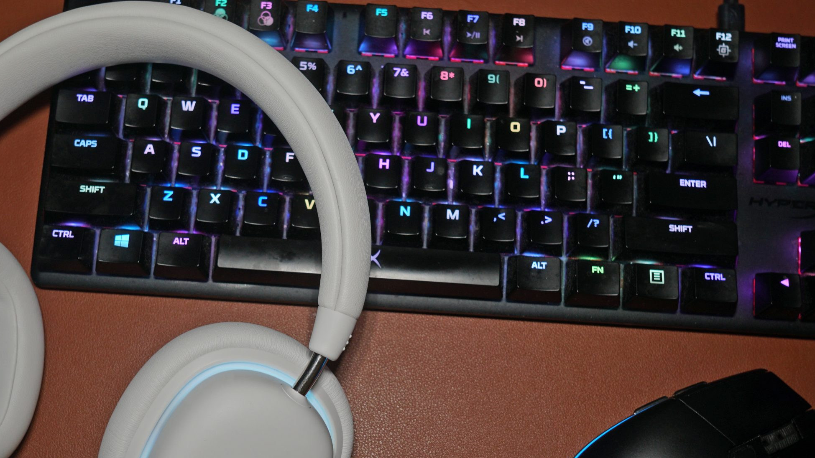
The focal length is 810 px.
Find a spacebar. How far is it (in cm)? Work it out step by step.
Position in the image: (383, 267)
Edges: (216, 258), (499, 277)
Size in the image = √((499 - 216)² + (277 - 258)²) = 284 px
Physical size ≈ 11.5 cm
Depth = focal length · physical size / size in the image = 810 · 11.5 / 284 = 32.8 cm
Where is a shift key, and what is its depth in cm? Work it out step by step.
Position in the image: (676, 241)
Edges: (615, 235), (737, 245)
Size in the image = √((737 - 615)² + (245 - 235)²) = 122 px
Physical size ≈ 5.0 cm
Depth = focal length · physical size / size in the image = 810 · 5.0 / 122 = 33.2 cm
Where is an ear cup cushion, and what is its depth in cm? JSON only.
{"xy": [156, 393], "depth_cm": 29.1}
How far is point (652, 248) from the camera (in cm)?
33.1
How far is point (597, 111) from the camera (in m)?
0.341
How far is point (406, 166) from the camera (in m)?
0.337
